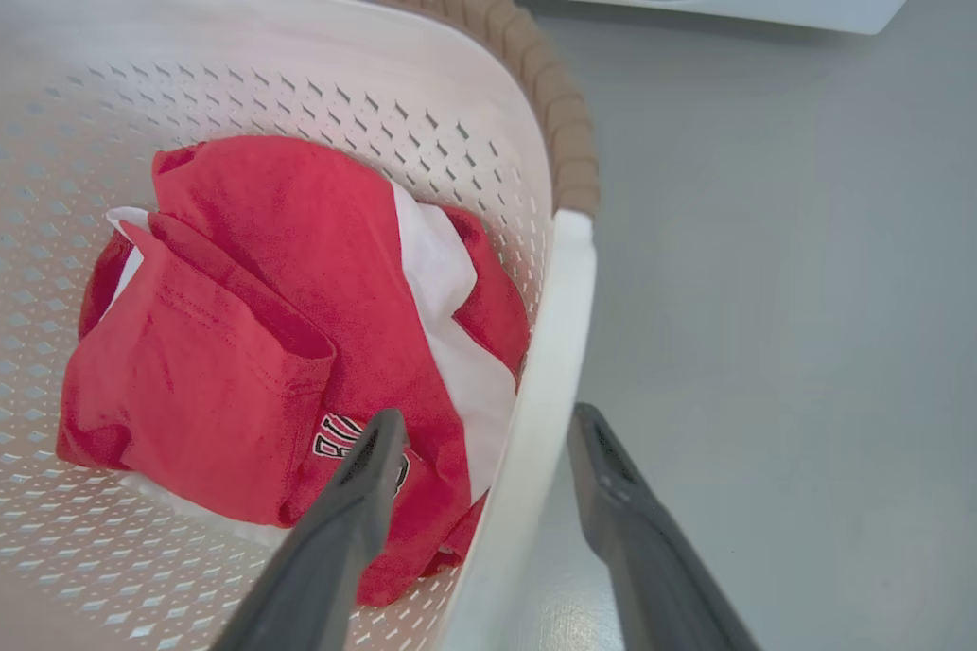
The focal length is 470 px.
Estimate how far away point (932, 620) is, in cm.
21.0
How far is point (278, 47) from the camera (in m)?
0.161
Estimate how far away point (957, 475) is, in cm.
21.3
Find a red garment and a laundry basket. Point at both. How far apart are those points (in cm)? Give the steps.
Red garment: pixel (256, 342), depth ≈ 17.9 cm
Laundry basket: pixel (59, 583), depth ≈ 19.0 cm
Gap across the image ≈ 14.0 cm
Depth gap = 19.0 - 17.9 = 1.1 cm
Distance = √(gap across the image² + depth gap²) = √(14.0² + 1.1²) = 14.0 cm
